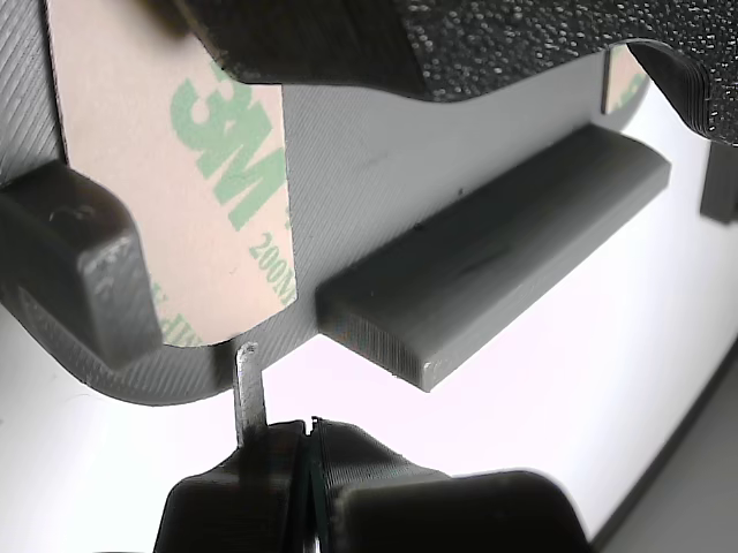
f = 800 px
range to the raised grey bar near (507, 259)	128 millimetres
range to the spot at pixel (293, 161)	106 millimetres
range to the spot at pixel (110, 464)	145 millimetres
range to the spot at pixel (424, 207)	133 millimetres
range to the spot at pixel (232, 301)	104 millimetres
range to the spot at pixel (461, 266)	125 millimetres
